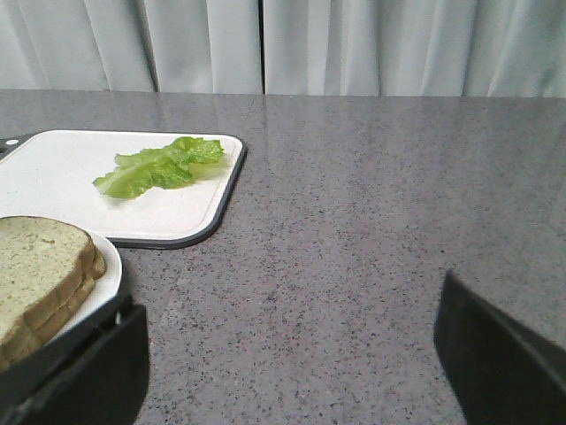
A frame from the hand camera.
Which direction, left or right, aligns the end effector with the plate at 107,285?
Left, no doubt.

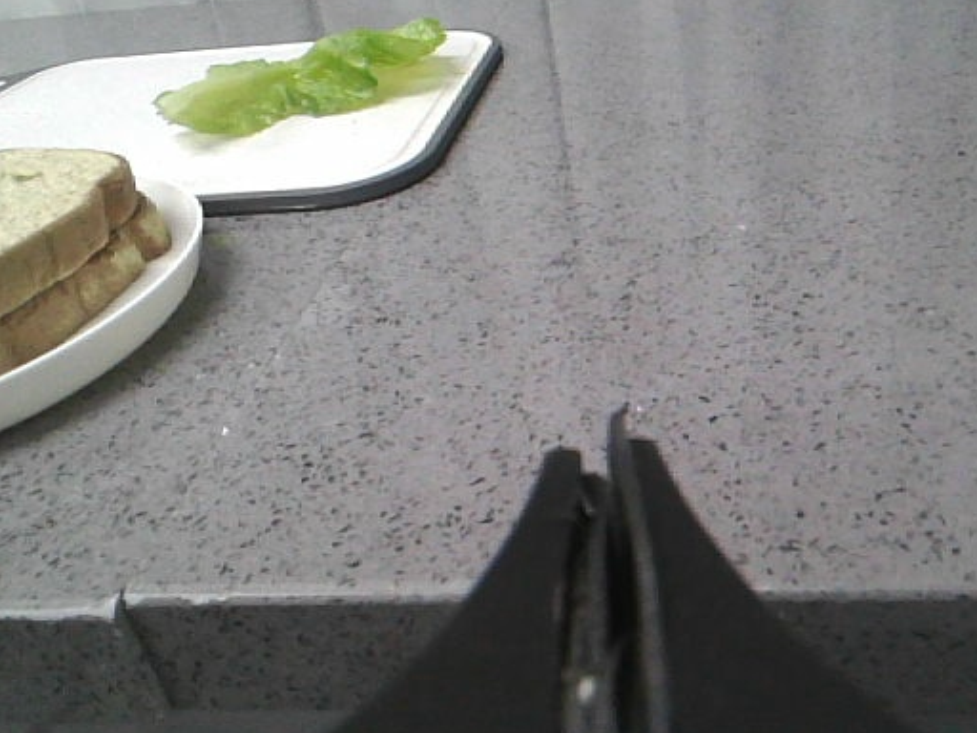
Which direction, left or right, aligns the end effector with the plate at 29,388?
Left, no doubt.

